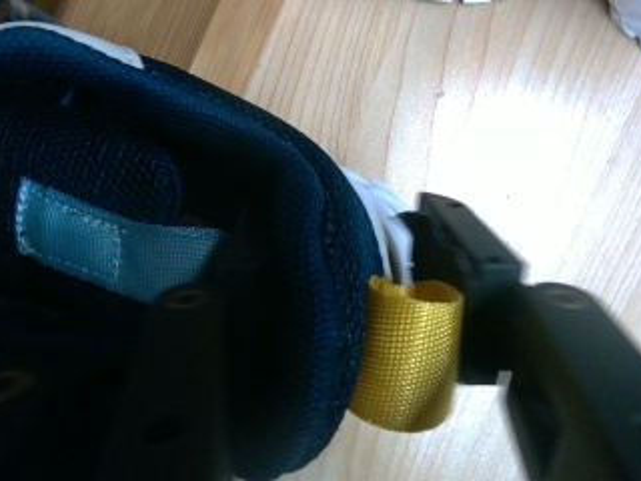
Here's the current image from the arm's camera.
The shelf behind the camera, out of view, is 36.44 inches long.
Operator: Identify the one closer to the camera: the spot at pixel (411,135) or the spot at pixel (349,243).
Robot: the spot at pixel (349,243)
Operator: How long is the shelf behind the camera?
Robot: The shelf is 36.44 inches long.
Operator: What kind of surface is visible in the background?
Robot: Light wood-grain surface
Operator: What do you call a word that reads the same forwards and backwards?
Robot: A palindrome
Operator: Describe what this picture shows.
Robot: A close-up of a dark navy shoe with a yellow fabric loop at its heel, next to black gripper parts over a light wooden surface.
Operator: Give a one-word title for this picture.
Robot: Shoe
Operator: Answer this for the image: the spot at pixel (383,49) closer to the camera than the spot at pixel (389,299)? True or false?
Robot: false
